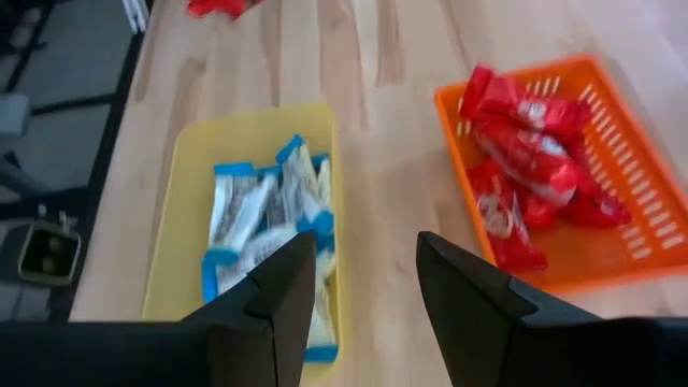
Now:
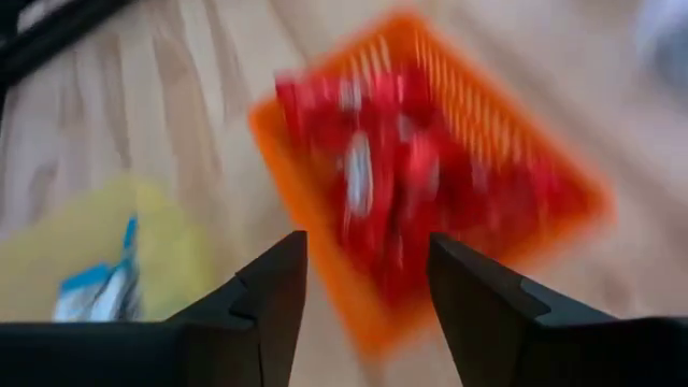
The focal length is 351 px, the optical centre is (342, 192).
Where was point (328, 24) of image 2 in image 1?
[491, 30]
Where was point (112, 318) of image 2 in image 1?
[263, 207]
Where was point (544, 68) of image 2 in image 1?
[672, 138]
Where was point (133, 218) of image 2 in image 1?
[299, 134]
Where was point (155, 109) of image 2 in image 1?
[310, 45]
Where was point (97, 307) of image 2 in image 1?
[252, 195]
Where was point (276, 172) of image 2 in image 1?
[454, 146]
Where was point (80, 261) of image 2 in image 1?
[238, 154]
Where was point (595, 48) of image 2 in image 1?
out of view
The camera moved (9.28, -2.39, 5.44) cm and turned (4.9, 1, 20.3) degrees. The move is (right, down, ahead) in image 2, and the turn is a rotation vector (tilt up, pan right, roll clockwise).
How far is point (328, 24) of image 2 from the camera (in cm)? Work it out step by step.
Same point in image 1: (491, 30)
Lens distortion: small
Corrected for the turn = (491, 30) rotated by (-4.9, -1, -20.3) degrees = (421, 27)
Disparity in x = 421 - 328 = 93 px
Pixels from centre = 421 - 342 = 79 px
Depth = (focal length × move right - pixels from centre × move ahead) / disparity = (351 × 9.28 - 79 × 5.44) / 93 = (3257.28 - 429.76) / 93 = 2827.52 / 93 = 30.4 cm
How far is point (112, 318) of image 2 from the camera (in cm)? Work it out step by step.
Same point in image 1: (263, 207)
Lens distortion: small
Corrected for the turn = (263, 207) rotated by (-4.9, -1, -20.3) degrees = (271, 265)
Disparity in x = 271 - 112 = 159 px
Pixels from centre = 271 - 342 = -71 px
Depth = (focal length × move right - pixels from centre × move ahead) / disparity = (351 × 9.28 - (-71) × 5.44) / 159 = (3257.28 - (-386.24)) / 159 = 3643.52 / 159 = 22.9 cm
